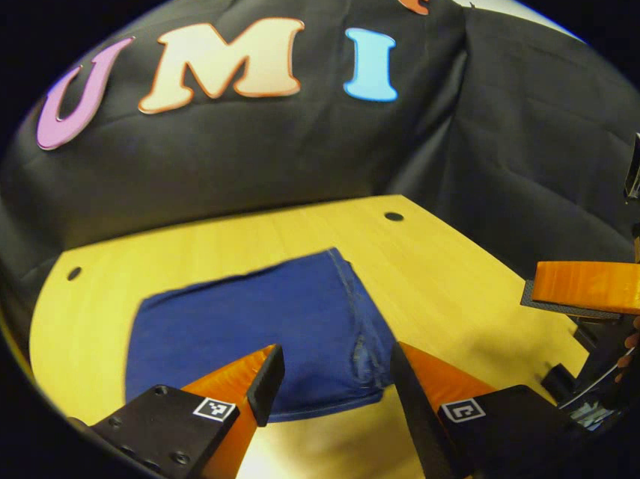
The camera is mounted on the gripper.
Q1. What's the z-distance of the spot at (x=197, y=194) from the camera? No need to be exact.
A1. 490mm

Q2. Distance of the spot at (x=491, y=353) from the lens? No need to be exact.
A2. 241mm

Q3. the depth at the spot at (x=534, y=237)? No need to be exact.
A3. 473mm

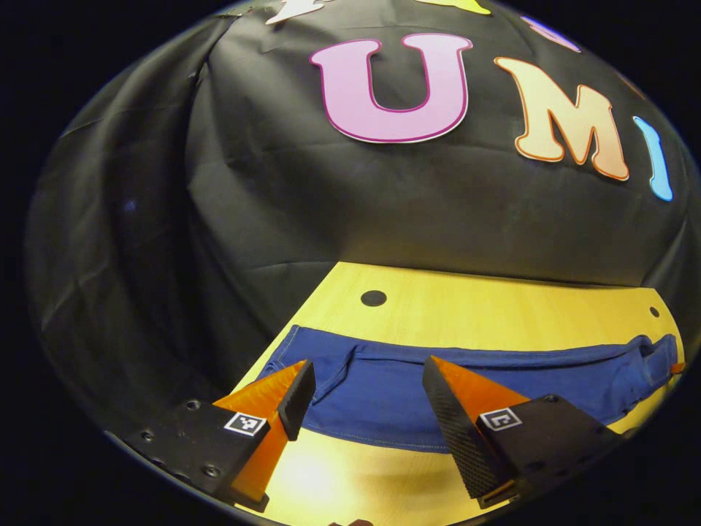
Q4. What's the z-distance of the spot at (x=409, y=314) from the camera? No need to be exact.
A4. 405mm

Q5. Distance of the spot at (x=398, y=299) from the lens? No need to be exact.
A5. 443mm

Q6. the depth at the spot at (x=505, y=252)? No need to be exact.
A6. 392mm

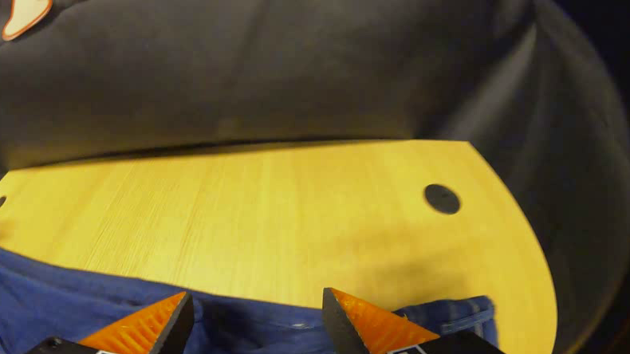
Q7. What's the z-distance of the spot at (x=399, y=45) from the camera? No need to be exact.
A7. 326mm

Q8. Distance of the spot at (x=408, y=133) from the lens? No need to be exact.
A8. 438mm

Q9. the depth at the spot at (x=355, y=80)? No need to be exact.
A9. 357mm

